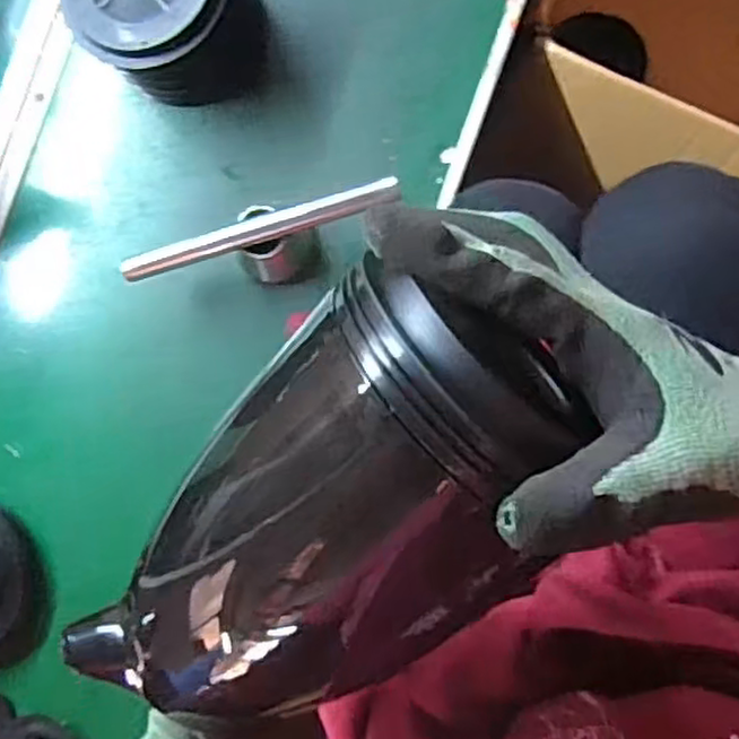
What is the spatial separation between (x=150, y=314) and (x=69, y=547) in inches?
7.62

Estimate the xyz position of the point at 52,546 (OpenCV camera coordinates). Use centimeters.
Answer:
(-25.1, 13.9, 60.4)

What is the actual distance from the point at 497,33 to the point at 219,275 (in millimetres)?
279

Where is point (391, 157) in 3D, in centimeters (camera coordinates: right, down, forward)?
(1.6, -16.2, 58.2)

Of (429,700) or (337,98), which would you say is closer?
(429,700)

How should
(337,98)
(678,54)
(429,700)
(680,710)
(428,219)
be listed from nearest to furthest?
(428,219)
(680,710)
(429,700)
(337,98)
(678,54)

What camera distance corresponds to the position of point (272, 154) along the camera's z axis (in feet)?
1.950

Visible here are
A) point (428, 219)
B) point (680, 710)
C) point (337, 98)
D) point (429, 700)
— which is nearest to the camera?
point (428, 219)

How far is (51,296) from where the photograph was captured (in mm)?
595

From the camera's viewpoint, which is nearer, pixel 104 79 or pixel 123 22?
pixel 123 22

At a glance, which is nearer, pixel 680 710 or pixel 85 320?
pixel 680 710

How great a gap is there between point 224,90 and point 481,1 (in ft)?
0.697

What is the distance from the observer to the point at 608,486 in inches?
8.98

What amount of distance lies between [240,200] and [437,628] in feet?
1.284

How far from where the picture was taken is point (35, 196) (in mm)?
595

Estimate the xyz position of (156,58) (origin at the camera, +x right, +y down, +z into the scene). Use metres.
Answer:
(-0.144, -0.211, 0.498)

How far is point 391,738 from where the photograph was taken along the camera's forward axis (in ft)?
1.606

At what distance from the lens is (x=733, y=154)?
59.1 cm

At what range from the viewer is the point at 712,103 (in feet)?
3.358

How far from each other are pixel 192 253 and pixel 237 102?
14.7cm

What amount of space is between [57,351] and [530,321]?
1.480 ft

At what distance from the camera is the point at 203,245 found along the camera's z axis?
52.9cm

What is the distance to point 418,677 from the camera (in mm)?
467
